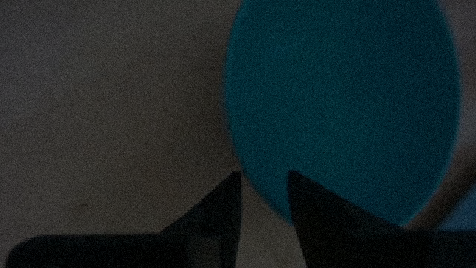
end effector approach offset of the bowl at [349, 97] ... 8.6cm
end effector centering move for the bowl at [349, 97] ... 7.3cm right, 2.1cm up
